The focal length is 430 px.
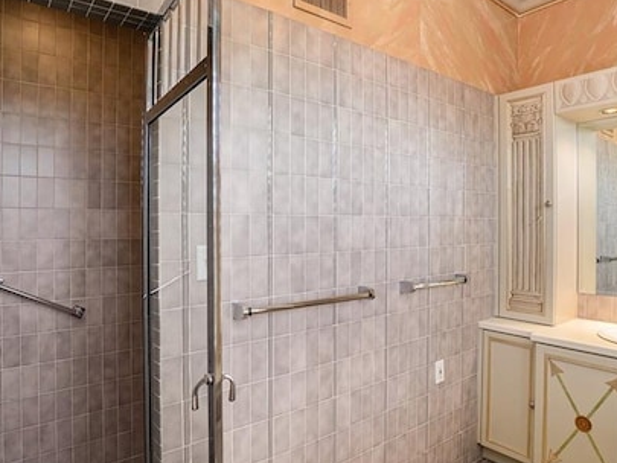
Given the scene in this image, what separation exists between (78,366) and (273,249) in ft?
4.88

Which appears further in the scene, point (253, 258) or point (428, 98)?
point (428, 98)

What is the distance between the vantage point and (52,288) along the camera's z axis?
2.38 metres

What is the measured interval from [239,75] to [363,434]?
5.51 feet

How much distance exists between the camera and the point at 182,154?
1492 millimetres

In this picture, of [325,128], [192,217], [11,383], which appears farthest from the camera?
[11,383]

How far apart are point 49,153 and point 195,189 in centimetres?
138

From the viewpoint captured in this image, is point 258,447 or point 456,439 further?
point 456,439

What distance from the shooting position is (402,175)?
220cm

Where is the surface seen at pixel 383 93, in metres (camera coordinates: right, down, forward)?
(0.37, -0.68, 2.12)

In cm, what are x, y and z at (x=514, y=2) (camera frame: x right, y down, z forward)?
(138, -154, 285)

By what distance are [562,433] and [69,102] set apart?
10.4ft

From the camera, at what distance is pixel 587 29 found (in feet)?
8.52

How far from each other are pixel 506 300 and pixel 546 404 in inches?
25.6

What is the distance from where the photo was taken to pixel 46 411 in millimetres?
2356

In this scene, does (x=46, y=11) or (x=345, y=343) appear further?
(x=46, y=11)

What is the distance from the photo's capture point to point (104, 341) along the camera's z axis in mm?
2527

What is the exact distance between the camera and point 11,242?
227 cm

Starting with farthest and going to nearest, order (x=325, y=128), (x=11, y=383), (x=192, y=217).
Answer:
(x=11, y=383) > (x=325, y=128) > (x=192, y=217)

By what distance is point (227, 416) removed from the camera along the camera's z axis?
64.1 inches

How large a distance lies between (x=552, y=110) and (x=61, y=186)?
280 cm

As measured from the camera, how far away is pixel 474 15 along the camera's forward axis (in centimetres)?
266

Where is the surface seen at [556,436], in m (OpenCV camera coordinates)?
(1.32, 1.09, 2.24)
